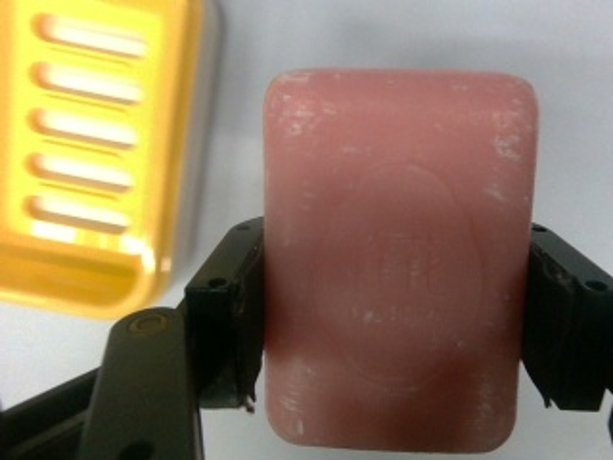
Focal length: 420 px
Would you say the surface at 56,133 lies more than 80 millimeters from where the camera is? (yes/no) Yes.
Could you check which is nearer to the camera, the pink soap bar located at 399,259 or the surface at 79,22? The pink soap bar located at 399,259.
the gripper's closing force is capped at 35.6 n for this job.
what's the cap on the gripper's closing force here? the closing force is capped at 35.6 n.
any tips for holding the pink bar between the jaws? grip firmly but gently, it could slip
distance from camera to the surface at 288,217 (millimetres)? 71 millimeters.
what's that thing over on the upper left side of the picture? it's a yellow soap dish with slots in it.
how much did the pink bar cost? i can't tell the price from a photo.
